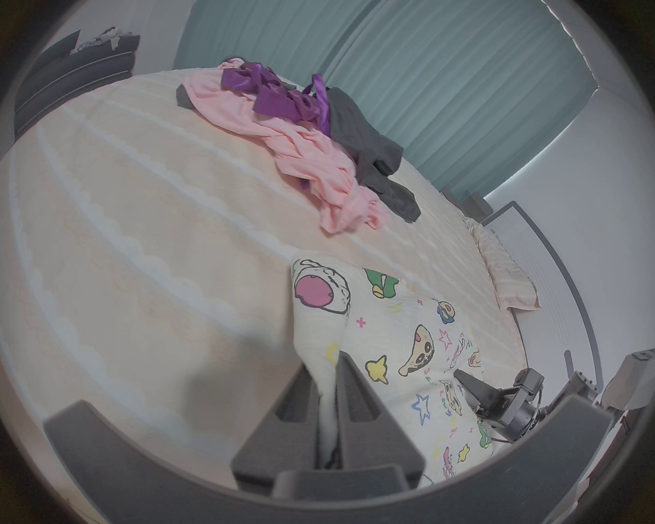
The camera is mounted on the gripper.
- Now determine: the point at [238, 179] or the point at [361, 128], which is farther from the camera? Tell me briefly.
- The point at [361, 128] is the more distant one.
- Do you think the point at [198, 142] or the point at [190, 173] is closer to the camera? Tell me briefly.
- The point at [190, 173] is nearer the lens.
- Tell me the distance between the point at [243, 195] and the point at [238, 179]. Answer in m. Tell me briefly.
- Looks like 0.027m.
